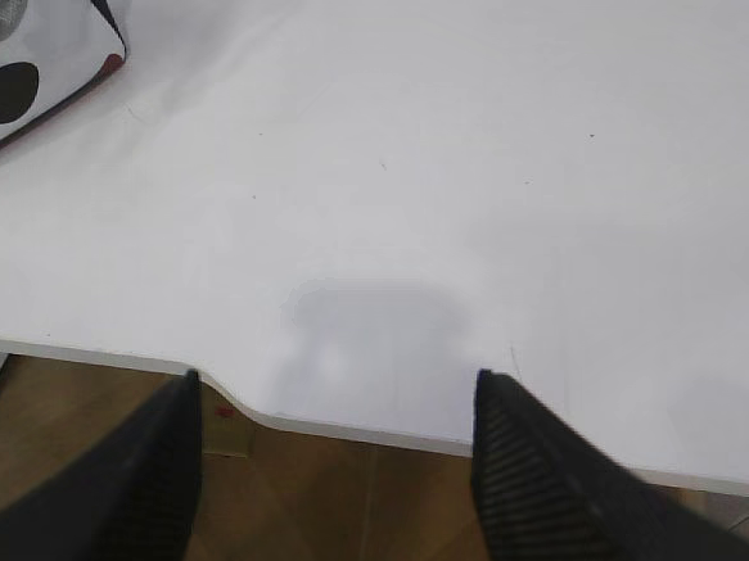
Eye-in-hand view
Ignoring sideways offset, the curved cut-out located at (312, 424) is ahead of the fingertips along the approach axis by 173 millimeters.
Along the gripper's pointing direction, the lunch bag located at (18, 77) lies ahead of the fingertips by 366 millimeters.
To aim the arm at the lunch bag located at (18, 77), jog it 212 millimeters to the left and 22 millimeters up.
